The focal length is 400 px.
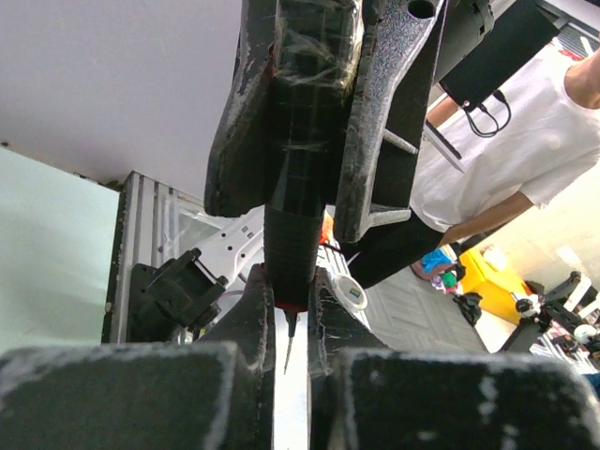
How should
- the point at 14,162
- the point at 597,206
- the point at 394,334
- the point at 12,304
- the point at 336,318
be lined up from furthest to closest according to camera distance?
the point at 597,206 > the point at 394,334 > the point at 14,162 > the point at 12,304 > the point at 336,318

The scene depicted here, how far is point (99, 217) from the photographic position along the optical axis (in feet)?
2.10

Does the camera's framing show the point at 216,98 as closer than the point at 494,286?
Yes

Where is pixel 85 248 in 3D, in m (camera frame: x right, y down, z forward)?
(-0.312, 0.035, 0.583)

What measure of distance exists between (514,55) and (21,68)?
0.88 meters

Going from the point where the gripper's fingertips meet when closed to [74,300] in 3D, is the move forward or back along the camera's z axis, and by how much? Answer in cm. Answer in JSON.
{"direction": "forward", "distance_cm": 37.1}

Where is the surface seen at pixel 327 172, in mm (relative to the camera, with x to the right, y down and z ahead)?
(7, -13, 99)

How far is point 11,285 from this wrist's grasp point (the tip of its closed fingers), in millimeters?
478

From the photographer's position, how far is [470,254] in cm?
420.0

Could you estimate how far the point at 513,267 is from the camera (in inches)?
179.93

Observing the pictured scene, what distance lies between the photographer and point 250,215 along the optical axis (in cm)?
51.4

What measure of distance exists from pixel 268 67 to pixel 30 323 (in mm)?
502

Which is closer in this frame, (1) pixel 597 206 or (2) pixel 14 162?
(2) pixel 14 162

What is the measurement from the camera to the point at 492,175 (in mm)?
1173

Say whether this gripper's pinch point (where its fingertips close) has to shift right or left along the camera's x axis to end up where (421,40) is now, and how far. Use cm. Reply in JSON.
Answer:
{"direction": "right", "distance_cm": 3.7}

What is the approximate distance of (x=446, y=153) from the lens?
1056 millimetres

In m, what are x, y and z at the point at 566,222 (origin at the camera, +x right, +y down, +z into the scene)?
(2.824, -0.025, 4.226)

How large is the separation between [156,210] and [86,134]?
169 mm

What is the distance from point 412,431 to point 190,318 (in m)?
0.47

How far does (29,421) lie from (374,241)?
142.7 centimetres

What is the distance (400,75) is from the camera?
0.346 feet

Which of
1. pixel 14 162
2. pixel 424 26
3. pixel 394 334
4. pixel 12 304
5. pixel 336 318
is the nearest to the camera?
pixel 336 318

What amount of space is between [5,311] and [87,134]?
33.6cm

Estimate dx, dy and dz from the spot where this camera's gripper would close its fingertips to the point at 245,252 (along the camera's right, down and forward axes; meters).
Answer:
(-0.066, 0.016, 0.351)

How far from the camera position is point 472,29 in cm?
21.9

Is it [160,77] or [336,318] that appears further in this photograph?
[160,77]

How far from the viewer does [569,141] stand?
1.08 meters
